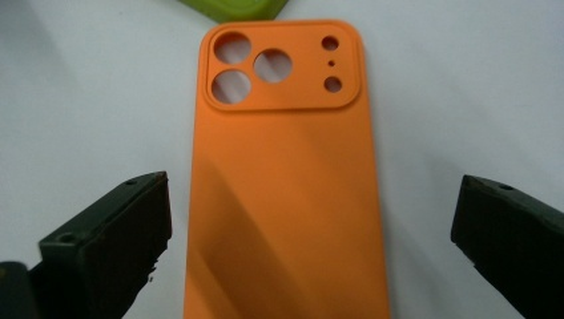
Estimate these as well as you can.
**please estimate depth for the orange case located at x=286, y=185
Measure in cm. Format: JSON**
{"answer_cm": 11.3}

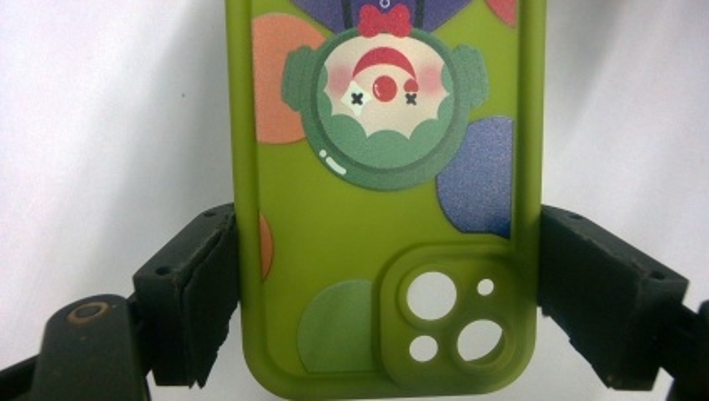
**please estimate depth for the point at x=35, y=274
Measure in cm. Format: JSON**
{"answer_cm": 15.1}

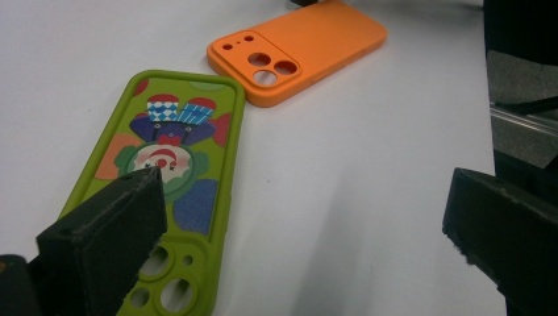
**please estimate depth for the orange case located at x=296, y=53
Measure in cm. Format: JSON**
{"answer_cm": 21.8}

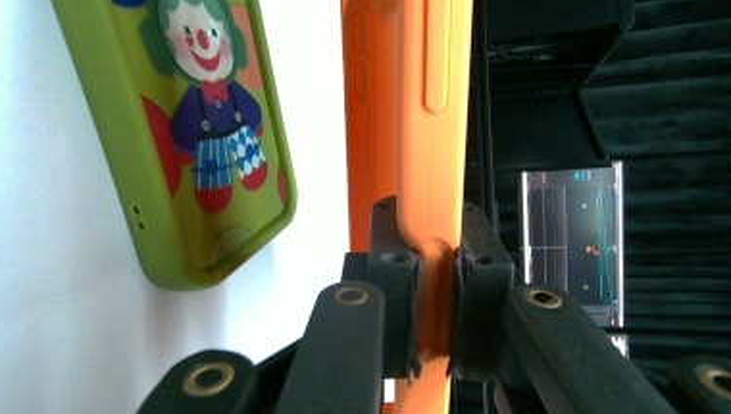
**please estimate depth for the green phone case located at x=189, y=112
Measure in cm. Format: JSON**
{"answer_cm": 12.3}

